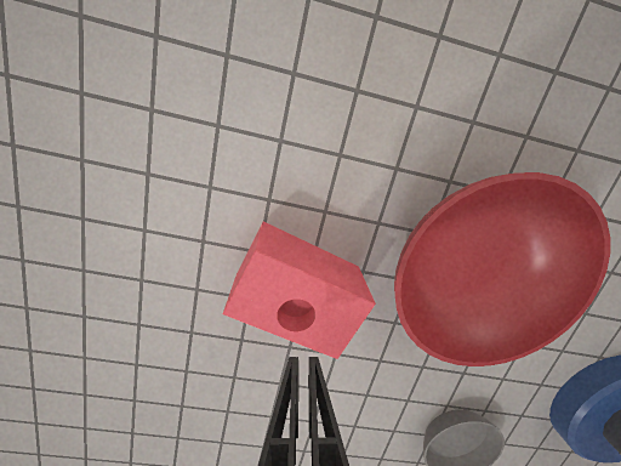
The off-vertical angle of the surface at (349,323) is 90°.
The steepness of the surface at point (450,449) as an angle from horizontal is 0°.
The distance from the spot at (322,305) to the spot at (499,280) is 12.2 cm.
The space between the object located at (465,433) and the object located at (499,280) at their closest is 7.0 cm.
